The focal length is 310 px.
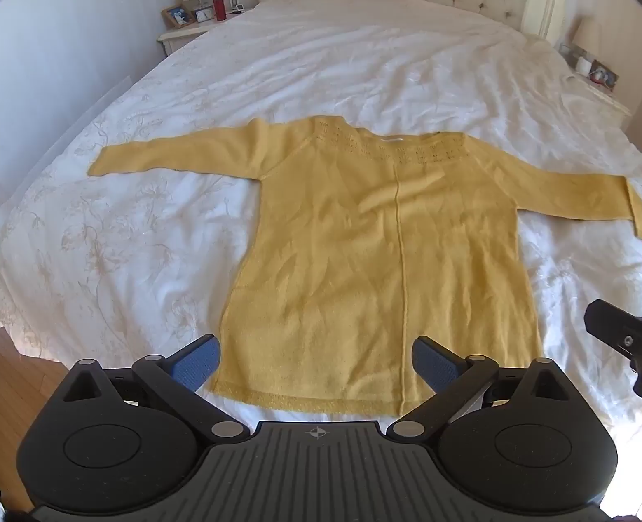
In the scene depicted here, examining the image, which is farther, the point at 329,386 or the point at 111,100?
the point at 111,100

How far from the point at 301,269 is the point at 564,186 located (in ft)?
1.683

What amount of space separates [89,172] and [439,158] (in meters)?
0.680

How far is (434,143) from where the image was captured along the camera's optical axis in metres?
0.507

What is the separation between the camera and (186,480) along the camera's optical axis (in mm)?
42

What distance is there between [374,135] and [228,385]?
466 mm

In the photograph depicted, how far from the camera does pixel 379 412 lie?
297mm

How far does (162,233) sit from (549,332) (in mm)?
562

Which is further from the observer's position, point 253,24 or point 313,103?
point 253,24

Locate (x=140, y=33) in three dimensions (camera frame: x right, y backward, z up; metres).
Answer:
(-1.031, -1.161, 1.323)

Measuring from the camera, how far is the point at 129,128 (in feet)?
1.798

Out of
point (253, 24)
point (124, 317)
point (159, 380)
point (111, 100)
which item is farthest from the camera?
point (111, 100)

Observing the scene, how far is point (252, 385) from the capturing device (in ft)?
1.000

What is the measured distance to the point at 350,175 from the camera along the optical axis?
46.1 centimetres

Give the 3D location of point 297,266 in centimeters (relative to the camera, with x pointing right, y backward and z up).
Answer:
(-2.9, -38.2, -0.7)

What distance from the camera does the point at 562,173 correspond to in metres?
0.456

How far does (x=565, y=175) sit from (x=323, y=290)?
53.2cm

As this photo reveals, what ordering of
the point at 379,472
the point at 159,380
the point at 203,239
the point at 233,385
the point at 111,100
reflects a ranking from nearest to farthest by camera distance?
the point at 379,472 → the point at 159,380 → the point at 233,385 → the point at 203,239 → the point at 111,100

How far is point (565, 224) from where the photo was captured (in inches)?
16.04

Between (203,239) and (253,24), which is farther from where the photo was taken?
(253,24)

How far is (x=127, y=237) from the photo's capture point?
393 millimetres

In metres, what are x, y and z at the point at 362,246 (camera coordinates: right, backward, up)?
(0.054, -0.397, 0.019)

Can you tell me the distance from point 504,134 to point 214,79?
27.94 inches
